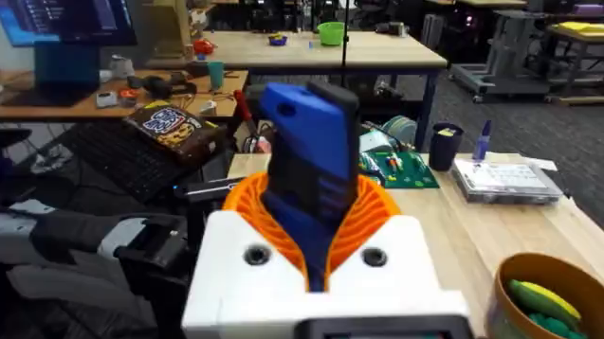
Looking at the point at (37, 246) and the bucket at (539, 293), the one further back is the bucket at (539, 293).
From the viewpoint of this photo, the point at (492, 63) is 3.58 metres away.
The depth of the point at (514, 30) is 3.31 metres.
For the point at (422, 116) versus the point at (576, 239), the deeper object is the point at (422, 116).
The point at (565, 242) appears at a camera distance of 0.64 metres.
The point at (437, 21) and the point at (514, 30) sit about 1.19 metres from each other.
